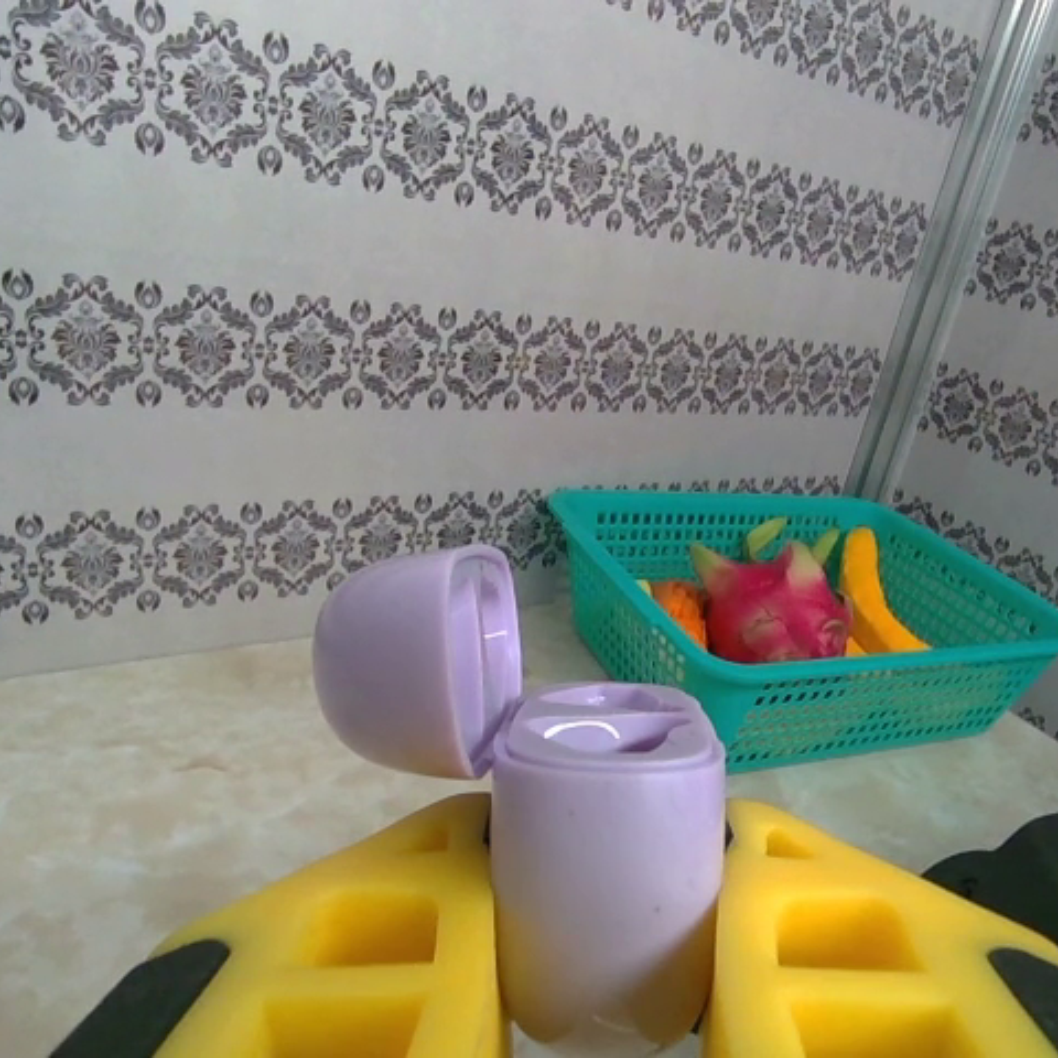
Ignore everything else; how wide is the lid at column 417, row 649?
2.1 centimetres.

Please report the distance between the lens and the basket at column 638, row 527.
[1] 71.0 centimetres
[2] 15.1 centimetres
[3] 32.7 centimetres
[1] 71.0 centimetres

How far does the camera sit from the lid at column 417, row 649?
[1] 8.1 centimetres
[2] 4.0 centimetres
[1] 8.1 centimetres

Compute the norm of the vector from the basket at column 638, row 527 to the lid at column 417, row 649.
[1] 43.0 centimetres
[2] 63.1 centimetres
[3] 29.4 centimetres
[2] 63.1 centimetres

